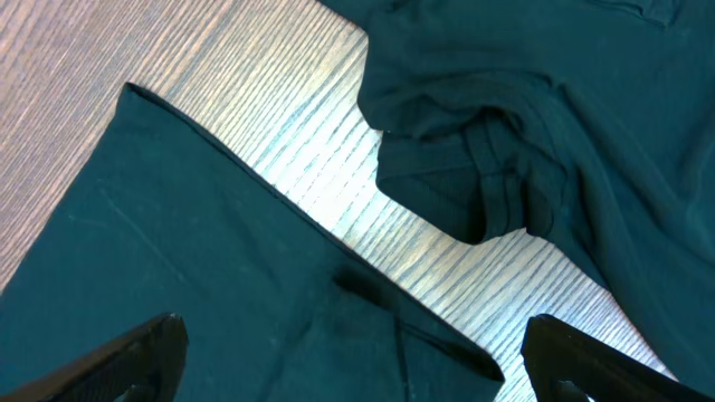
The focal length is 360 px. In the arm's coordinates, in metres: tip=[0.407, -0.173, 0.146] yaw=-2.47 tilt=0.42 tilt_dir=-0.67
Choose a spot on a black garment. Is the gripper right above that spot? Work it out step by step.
Black garment: at (174, 236)
Spot straight below the gripper: (377, 246)
Offset right in the image ≈ -0.148 m
Offset up in the image ≈ 0.003 m
Image right, in the arm's axes = (cos(yaw), sin(yaw)) = (cos(-2.47), sin(-2.47)) = (-0.783, -0.622)
Image up, in the arm's axes = (-sin(yaw), cos(yaw)) = (0.622, -0.783)
Move = offset right × image right + offset up × image up = -0.148 × (-0.783, -0.622) + 0.003 × (0.622, -0.783) = (0.118, 0.090) m
Goal = tip + move = (0.407, -0.173) + (0.118, 0.090) = (0.525, -0.083) m
Length of the move = √(0.118² + 0.090²) = 0.148 m
Lined up (within 0.02 m)? 0.148 ≥ 0.02, so no
